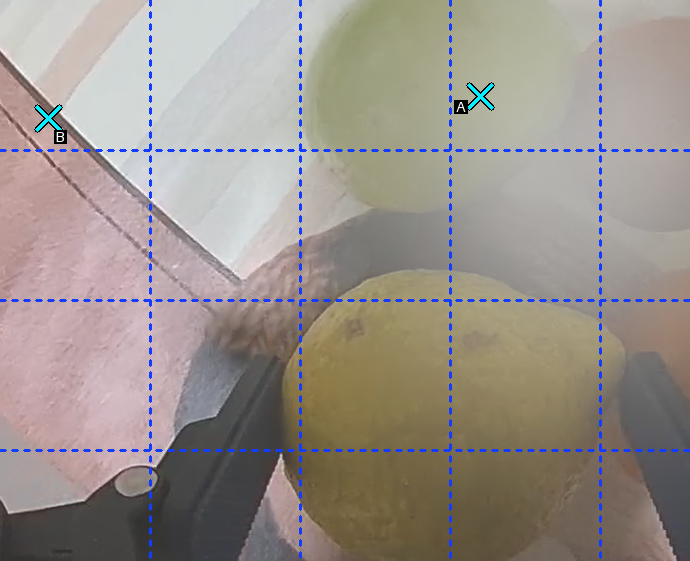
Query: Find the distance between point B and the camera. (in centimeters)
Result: 15.6 cm
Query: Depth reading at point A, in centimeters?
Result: 10.4 cm
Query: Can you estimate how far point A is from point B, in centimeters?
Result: 12.5 cm
